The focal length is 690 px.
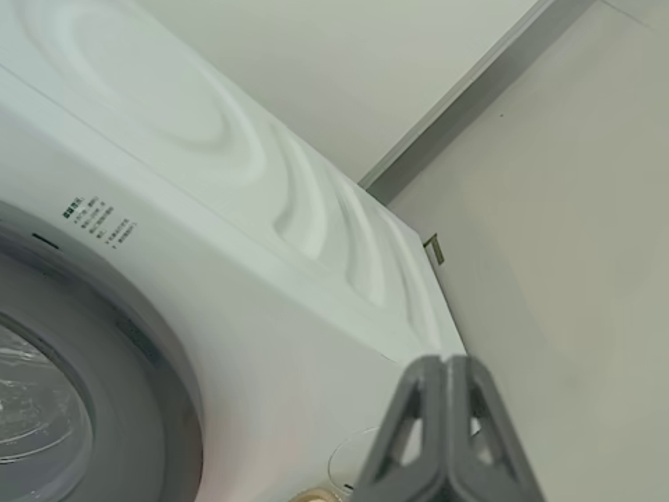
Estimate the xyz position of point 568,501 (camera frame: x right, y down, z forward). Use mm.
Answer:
(208, 223, 572)

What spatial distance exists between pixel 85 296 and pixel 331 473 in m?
0.302

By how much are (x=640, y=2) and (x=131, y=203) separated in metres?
0.791

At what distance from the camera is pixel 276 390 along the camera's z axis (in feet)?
2.072

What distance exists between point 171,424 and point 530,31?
935mm

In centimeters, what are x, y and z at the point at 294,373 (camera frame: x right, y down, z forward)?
(-3.8, 11.2, 62.5)

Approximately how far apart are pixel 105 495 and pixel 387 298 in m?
0.348

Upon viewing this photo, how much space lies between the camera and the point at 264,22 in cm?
104.0

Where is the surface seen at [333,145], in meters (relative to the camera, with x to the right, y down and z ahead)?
(-0.001, -0.164, 1.147)

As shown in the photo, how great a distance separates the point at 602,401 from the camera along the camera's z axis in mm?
612

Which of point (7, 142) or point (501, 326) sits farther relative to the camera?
point (501, 326)

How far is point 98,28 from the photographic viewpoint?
725mm

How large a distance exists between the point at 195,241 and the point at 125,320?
0.082 metres

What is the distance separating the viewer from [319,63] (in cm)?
107.7

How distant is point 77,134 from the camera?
543mm

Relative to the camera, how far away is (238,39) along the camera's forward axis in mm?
1049

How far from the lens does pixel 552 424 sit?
64.3 cm

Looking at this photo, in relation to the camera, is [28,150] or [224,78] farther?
[224,78]

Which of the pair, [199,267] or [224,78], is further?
[224,78]

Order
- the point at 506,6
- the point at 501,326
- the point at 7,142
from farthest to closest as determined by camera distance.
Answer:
the point at 506,6, the point at 501,326, the point at 7,142

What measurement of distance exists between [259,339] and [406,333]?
0.600 feet

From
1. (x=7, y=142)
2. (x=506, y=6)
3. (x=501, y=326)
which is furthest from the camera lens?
(x=506, y=6)

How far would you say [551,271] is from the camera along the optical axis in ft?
2.604
